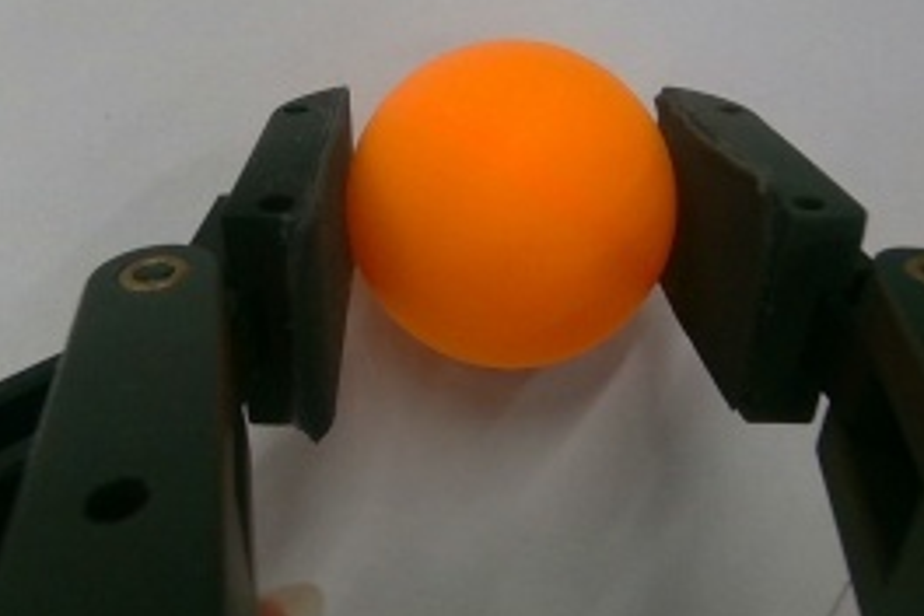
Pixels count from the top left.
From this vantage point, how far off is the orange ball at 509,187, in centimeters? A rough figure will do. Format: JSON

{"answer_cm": 8}

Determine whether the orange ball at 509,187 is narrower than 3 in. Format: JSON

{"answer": true}

